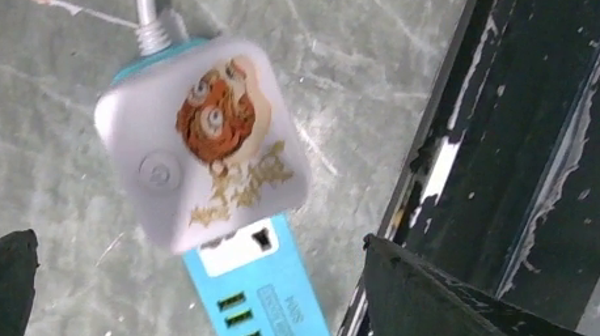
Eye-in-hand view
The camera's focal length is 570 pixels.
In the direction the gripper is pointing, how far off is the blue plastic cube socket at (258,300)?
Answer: 0.040 meters.
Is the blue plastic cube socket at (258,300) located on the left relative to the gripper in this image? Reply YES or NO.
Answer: NO.
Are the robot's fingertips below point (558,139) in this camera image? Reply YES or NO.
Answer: YES.
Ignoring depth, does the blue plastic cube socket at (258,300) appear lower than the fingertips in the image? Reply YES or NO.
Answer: YES.
